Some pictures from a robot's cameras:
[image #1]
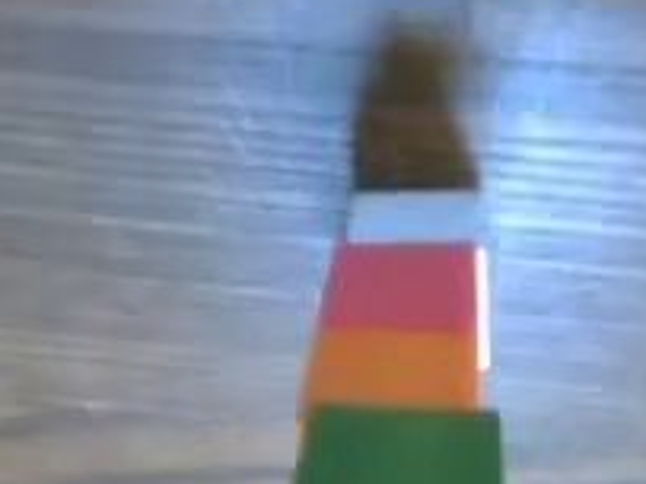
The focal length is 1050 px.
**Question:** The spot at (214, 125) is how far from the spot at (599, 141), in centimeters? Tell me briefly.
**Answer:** I'd say 7.7 cm.

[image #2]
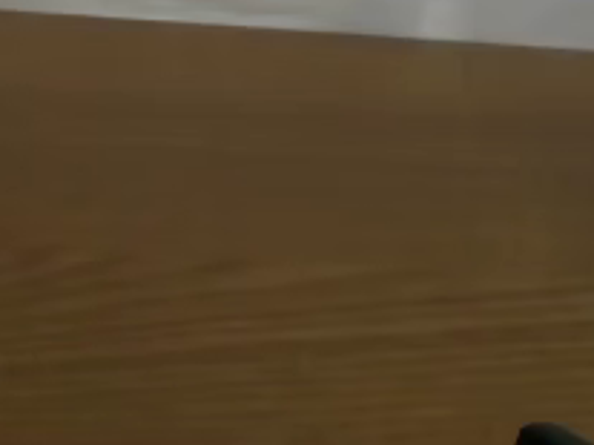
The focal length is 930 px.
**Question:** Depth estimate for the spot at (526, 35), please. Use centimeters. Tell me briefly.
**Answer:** Close to 70.0 cm.

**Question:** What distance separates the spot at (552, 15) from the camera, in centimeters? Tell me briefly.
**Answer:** That's 69.5 cm.

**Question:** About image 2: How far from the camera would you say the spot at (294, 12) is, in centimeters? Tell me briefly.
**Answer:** The spot at (294, 12) sits about 65.0 cm away.

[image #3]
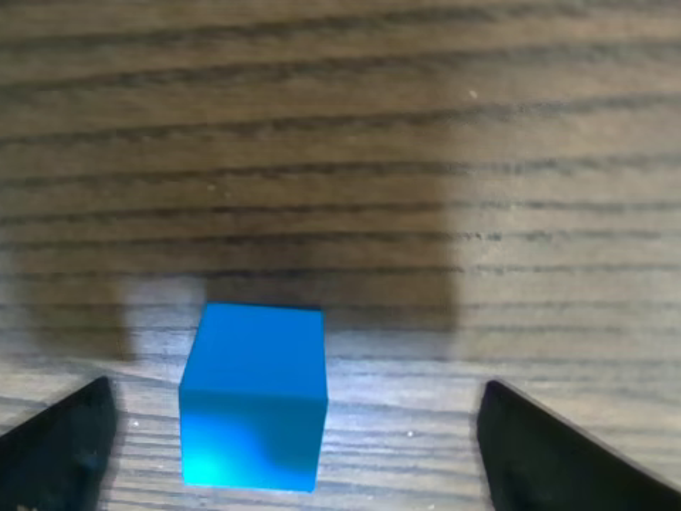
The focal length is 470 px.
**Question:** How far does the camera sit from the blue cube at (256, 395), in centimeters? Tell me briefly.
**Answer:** Roughly 8.0 cm.

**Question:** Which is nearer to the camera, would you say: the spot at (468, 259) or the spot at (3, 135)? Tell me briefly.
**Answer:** Should be the spot at (3, 135).

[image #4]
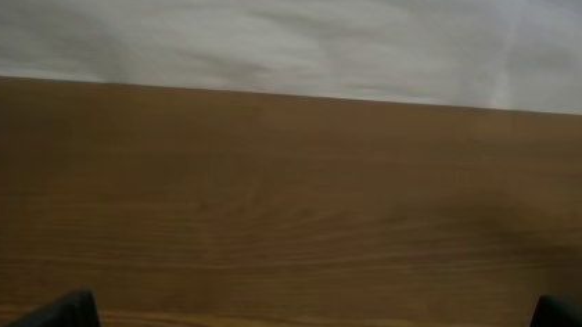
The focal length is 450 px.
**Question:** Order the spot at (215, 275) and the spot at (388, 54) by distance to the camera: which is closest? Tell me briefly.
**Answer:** Closer: the spot at (215, 275)

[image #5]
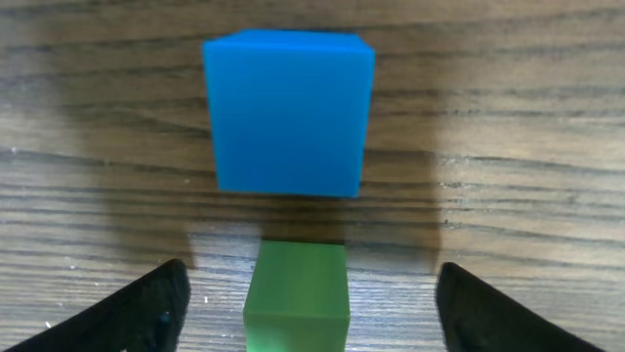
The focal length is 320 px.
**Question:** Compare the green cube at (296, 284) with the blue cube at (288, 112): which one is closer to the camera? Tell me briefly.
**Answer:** The nearer one is the blue cube.

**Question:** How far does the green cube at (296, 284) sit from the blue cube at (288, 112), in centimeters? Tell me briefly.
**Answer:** They're about 5.0 cm apart.

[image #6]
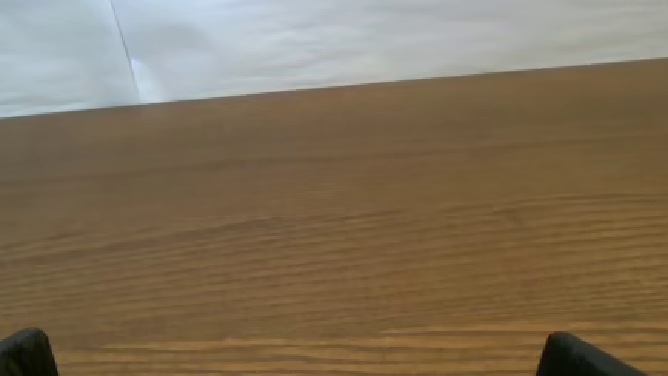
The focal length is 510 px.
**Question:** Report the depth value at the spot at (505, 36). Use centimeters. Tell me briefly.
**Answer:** That's 60.4 cm.

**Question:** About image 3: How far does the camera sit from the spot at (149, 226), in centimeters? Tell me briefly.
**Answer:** Somewhere near 9.4 cm.

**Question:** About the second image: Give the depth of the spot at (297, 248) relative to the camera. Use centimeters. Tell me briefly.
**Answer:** That's 44.2 cm.

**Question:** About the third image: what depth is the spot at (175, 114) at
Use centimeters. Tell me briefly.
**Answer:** Around 8.6 cm.

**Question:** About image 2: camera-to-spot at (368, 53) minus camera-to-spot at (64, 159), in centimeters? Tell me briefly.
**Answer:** Estimated 18.0 cm.

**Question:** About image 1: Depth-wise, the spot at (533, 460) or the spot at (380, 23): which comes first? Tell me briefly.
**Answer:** I'd say the spot at (380, 23).

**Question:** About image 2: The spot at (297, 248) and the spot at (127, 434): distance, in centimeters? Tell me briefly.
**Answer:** It comes to 14.3 cm.

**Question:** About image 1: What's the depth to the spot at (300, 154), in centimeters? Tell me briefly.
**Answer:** Roughly 21.0 cm.

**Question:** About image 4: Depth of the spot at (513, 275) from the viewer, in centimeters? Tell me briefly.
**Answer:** I'd say 34.9 cm.

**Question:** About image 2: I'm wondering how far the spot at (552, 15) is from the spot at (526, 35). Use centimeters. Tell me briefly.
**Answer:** Roughly 2.1 cm.

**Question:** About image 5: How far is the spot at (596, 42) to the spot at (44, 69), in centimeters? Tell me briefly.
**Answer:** I'd say 13.2 cm.

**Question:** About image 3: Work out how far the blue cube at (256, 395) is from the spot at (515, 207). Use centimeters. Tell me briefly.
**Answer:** The distance is about 6.5 cm.

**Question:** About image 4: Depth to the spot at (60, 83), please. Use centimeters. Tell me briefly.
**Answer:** 62.3 cm, roughly.

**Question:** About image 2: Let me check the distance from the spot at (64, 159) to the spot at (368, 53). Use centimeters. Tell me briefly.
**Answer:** They're about 25.5 cm apart.

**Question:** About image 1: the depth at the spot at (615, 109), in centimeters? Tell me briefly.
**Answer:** 19.9 cm.

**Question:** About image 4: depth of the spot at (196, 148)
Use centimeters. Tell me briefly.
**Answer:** 49.4 cm or so.

